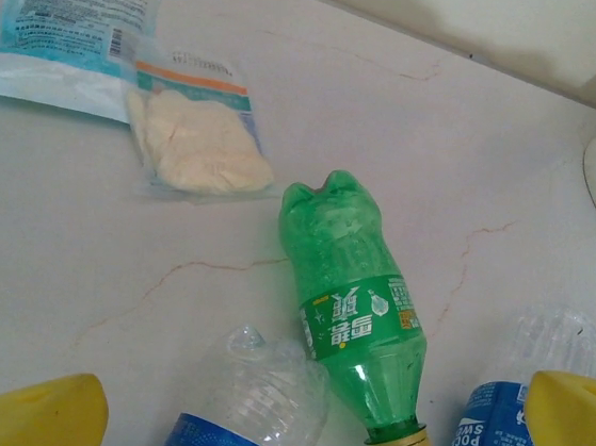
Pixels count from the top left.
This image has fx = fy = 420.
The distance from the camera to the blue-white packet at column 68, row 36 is 24.9 cm.
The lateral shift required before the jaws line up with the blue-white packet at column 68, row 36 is 14.7 cm to the left.
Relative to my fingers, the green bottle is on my right.
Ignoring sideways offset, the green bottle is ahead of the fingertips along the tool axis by 9.7 cm.
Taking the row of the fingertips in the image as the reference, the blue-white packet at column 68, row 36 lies above it.
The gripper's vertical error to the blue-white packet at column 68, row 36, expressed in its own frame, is 7.4 cm up.
